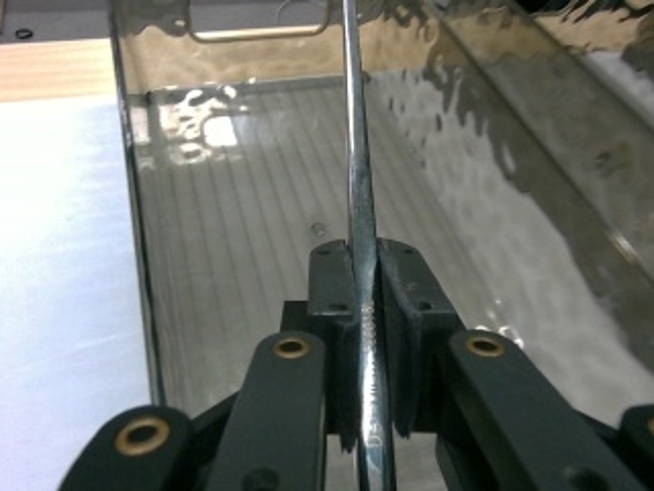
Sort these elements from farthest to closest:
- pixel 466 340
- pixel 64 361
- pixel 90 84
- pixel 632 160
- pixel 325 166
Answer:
pixel 90 84 → pixel 325 166 → pixel 632 160 → pixel 64 361 → pixel 466 340

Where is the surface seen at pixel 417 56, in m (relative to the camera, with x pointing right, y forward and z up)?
(0.050, 0.244, 0.104)

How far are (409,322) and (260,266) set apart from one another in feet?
0.46

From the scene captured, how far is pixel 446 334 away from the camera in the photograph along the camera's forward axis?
7.8cm

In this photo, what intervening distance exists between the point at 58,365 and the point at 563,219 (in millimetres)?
205

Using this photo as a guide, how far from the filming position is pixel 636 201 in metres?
0.20

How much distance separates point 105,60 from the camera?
0.970 feet

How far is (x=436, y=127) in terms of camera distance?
0.24 meters

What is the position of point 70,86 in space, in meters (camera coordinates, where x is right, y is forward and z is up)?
(-0.162, 0.278, 0.100)

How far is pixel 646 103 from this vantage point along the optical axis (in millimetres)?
330

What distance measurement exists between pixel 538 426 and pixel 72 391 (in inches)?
6.79

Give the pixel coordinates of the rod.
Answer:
[356,154]

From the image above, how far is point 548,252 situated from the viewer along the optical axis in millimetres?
179

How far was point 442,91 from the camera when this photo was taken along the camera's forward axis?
228mm

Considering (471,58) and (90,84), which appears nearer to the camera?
(471,58)

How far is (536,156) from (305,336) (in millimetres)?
142

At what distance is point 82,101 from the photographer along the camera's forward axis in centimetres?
26.1

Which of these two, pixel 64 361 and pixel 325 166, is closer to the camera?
pixel 64 361
